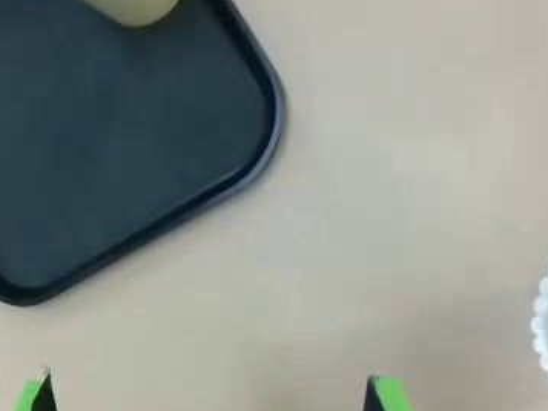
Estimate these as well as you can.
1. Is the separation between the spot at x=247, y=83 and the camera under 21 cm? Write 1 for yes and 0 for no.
0
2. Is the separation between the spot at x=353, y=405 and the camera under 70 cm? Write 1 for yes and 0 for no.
1
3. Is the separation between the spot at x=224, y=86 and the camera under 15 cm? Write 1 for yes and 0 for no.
0
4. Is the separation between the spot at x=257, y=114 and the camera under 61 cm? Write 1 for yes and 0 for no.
1
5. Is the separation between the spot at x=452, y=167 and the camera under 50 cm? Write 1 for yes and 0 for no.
1
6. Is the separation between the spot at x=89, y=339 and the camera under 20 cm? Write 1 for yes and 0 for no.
0
